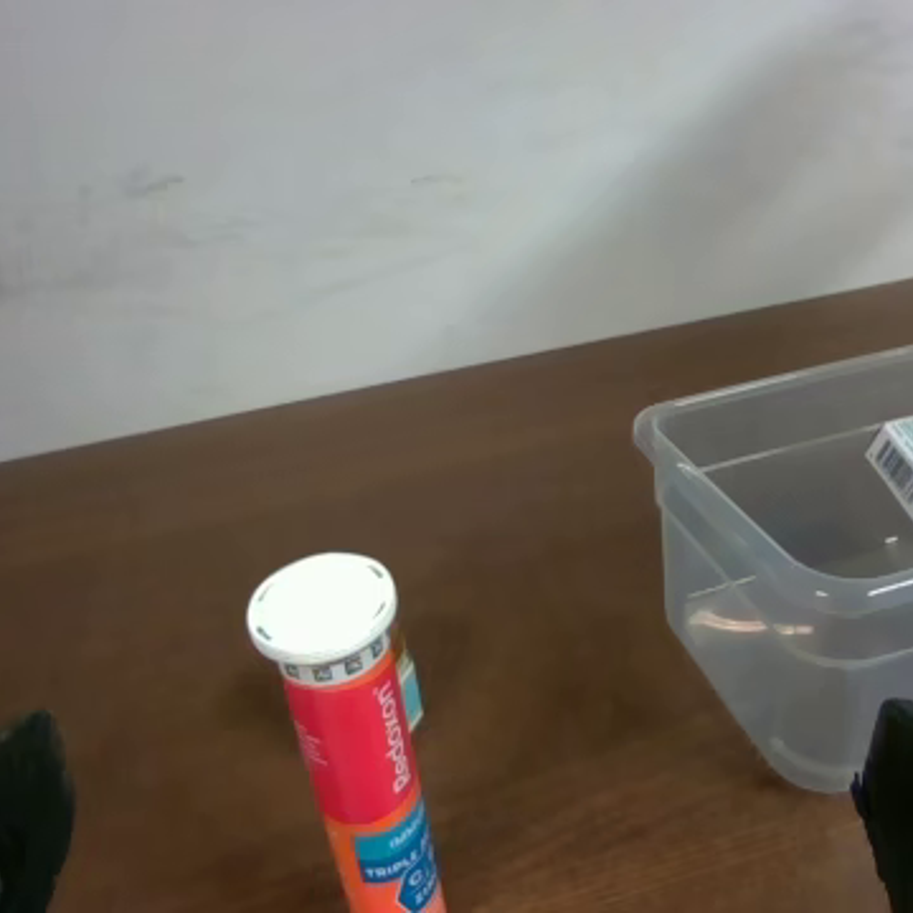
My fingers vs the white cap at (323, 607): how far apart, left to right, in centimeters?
Left: 3.3 centimeters

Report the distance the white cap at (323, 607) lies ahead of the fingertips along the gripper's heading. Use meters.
Roughly 0.079 meters

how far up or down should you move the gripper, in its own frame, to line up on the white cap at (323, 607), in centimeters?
Down: 3.8 centimeters

